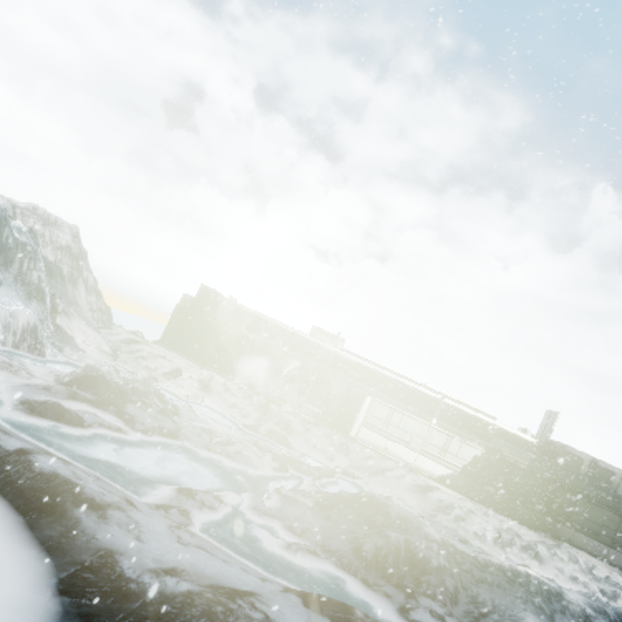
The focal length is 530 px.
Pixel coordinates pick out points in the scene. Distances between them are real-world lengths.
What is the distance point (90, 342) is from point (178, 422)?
30.4 feet

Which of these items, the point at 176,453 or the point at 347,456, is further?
the point at 347,456

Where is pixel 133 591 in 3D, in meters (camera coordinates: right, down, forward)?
(-2.67, 4.25, 7.93)

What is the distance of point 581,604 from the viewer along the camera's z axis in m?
16.0

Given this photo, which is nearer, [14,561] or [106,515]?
[14,561]

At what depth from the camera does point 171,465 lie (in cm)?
1649

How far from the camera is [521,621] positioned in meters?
13.5

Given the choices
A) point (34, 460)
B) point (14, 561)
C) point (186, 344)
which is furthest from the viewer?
point (186, 344)

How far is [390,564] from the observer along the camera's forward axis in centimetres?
1386

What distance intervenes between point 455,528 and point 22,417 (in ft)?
61.5

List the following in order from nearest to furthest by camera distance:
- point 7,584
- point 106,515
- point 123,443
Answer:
1. point 7,584
2. point 106,515
3. point 123,443

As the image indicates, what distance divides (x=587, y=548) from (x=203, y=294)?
28.1 m

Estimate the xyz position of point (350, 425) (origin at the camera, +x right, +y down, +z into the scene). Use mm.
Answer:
(2399, 7001, 31920)

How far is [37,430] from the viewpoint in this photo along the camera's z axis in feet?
45.9

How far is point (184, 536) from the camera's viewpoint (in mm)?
10742

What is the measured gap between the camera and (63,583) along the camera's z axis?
7.86 metres

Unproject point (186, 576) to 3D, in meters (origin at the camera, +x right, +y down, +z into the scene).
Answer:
(-2.10, 4.50, 8.89)

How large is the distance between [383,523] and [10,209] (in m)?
26.2

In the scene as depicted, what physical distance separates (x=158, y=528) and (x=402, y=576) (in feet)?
22.3

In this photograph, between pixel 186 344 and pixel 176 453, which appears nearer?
pixel 176 453

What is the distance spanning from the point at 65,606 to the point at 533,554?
2288cm

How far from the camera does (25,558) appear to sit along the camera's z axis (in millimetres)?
8226

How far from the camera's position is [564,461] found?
29459 millimetres
